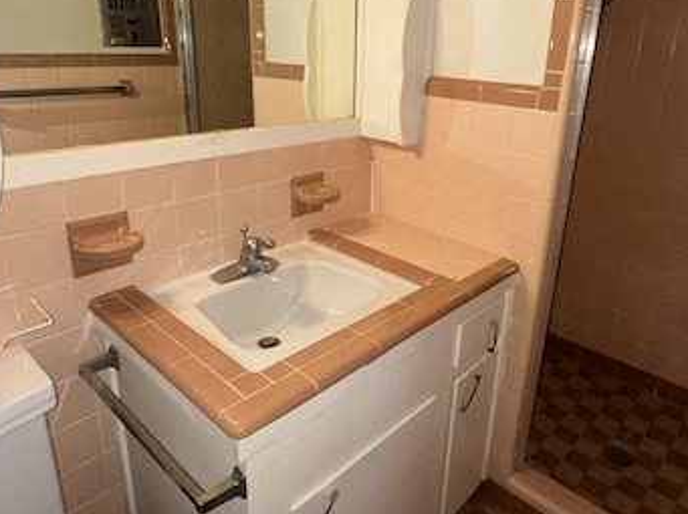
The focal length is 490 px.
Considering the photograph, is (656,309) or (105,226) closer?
(105,226)

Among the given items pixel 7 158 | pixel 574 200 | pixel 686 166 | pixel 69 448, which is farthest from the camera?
pixel 574 200

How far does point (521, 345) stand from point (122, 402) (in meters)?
0.99

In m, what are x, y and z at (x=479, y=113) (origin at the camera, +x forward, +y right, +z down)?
(1.24, 0.36, -0.38)

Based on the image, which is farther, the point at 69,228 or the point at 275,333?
the point at 275,333

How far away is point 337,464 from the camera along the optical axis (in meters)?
0.97

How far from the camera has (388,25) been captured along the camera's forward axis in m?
1.24

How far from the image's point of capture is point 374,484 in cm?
109

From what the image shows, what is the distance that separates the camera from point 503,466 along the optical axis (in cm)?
155

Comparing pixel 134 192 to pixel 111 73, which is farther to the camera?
pixel 111 73

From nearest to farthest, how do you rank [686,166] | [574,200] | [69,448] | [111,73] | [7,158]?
[7,158] → [69,448] → [111,73] → [686,166] → [574,200]

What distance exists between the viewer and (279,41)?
143cm

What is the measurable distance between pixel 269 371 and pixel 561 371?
1.73m

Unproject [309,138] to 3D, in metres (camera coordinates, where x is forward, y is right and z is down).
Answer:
(1.32, -0.09, -0.33)

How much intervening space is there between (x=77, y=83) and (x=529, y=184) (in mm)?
1247

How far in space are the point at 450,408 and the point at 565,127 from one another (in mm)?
746

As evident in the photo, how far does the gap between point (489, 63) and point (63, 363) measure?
1.19m

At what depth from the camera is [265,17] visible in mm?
1422

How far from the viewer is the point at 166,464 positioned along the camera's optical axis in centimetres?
87

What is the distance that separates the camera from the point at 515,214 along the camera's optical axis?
1.25m

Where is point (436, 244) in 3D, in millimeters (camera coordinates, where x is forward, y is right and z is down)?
(1384, 269, -42)

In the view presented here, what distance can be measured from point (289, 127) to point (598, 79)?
4.35 ft

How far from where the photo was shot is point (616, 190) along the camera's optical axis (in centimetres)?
191
